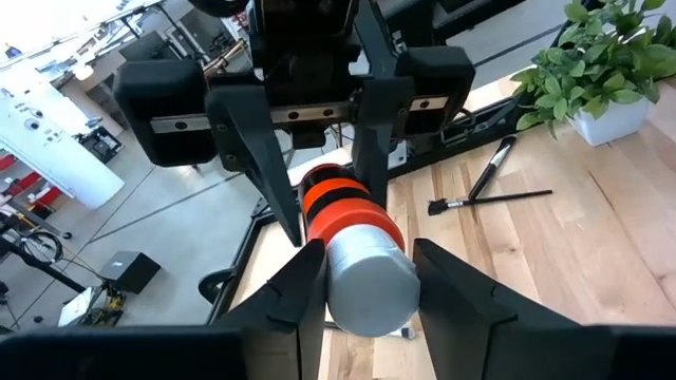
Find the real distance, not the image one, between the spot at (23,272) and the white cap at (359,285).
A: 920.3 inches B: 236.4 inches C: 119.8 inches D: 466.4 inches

B

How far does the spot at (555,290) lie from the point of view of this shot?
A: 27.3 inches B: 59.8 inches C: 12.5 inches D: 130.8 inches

C

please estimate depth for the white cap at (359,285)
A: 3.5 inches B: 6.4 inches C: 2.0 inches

A

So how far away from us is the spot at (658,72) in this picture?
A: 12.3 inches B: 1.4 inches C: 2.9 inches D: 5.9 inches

A

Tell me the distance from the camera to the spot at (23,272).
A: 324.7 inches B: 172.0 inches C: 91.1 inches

B

